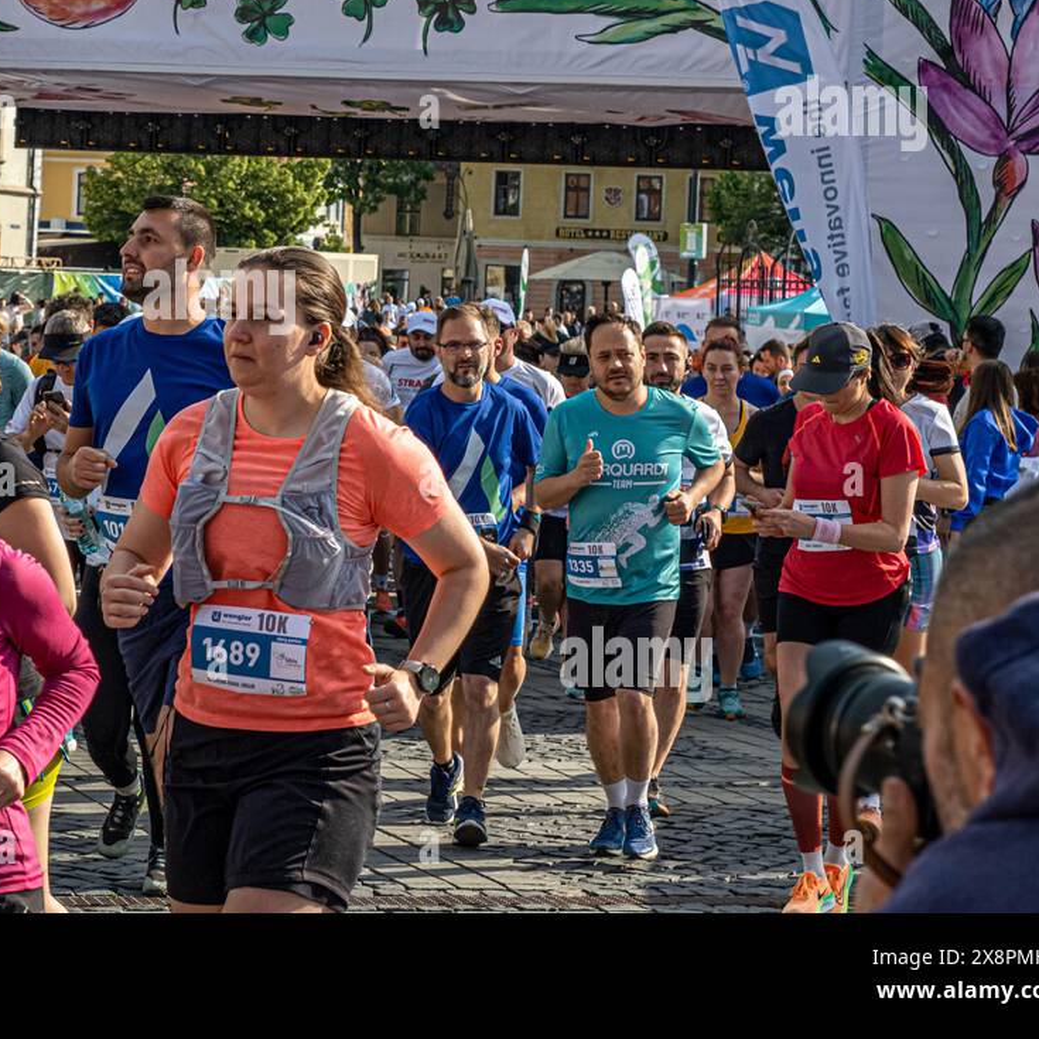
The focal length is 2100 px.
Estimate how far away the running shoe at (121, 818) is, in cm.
768.4
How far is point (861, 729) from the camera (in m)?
1.925
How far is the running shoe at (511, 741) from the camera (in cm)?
907.0
